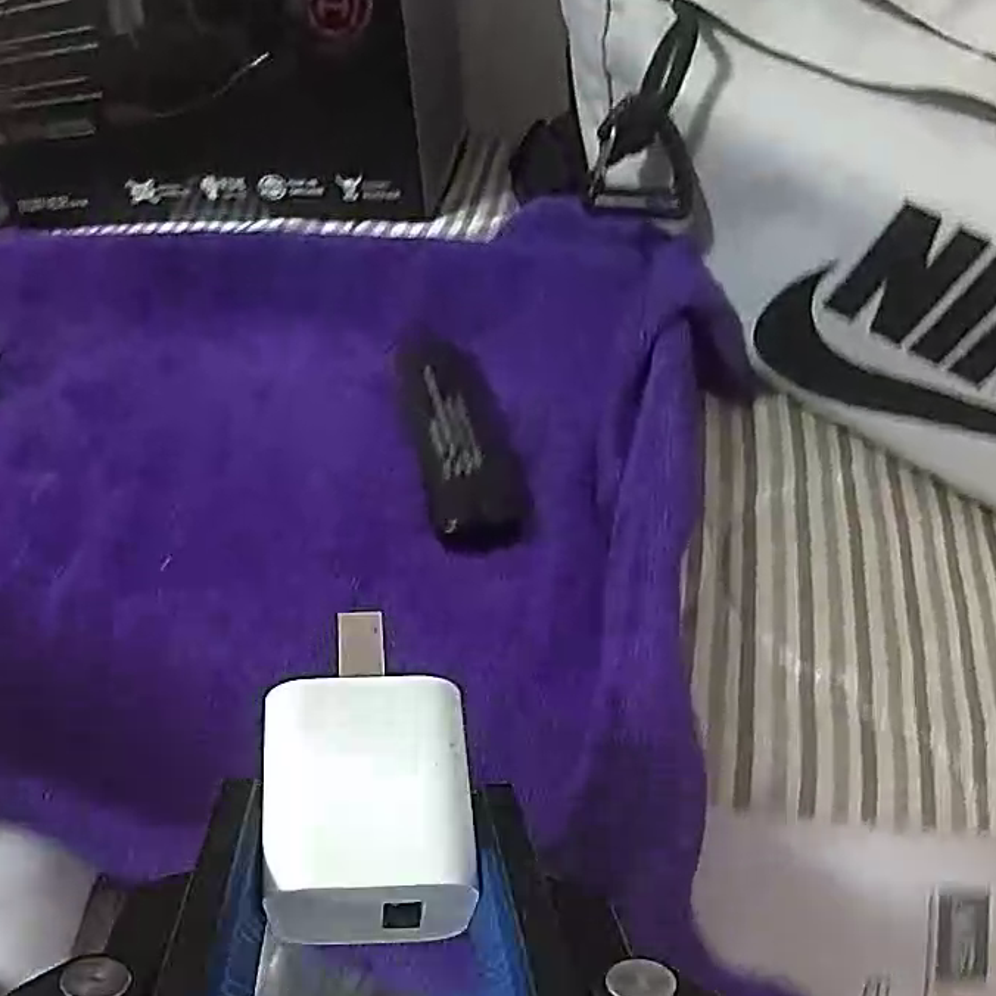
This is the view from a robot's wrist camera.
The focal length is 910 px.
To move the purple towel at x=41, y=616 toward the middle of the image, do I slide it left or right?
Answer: right
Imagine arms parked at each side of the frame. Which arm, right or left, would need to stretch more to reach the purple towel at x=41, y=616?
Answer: right
